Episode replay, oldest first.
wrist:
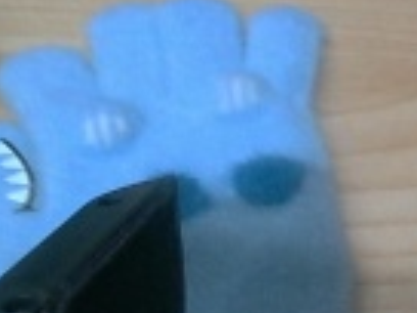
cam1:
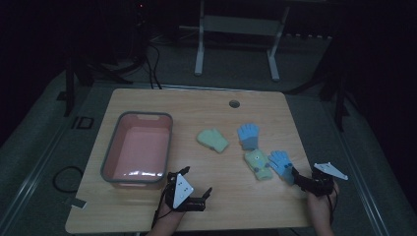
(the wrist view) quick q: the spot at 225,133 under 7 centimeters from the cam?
nope

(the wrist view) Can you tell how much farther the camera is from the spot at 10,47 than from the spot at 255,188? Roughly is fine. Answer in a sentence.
Subtracting the depth of the spot at 255,188 from that of the spot at 10,47 gives 6 centimeters.

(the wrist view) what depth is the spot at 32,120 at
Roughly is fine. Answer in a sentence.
The spot at 32,120 sits 16 centimeters from the camera.

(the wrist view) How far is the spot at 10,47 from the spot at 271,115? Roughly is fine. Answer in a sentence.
The vector from the spot at 10,47 to the spot at 271,115 has a length of 8 centimeters.

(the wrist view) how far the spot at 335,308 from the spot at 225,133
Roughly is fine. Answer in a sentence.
The distance from the spot at 335,308 to the spot at 225,133 is 5 centimeters.

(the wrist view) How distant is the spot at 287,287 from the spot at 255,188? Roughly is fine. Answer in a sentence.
The estimated distance from the spot at 287,287 to the spot at 255,188 is 2 centimeters.

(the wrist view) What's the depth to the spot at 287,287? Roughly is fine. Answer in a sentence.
The spot at 287,287 lies at roughly 11 centimeters from the camera.

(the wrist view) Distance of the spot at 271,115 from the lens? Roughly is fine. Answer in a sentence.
Seen from the camera, the spot at 271,115 lies at a depth of 14 centimeters.

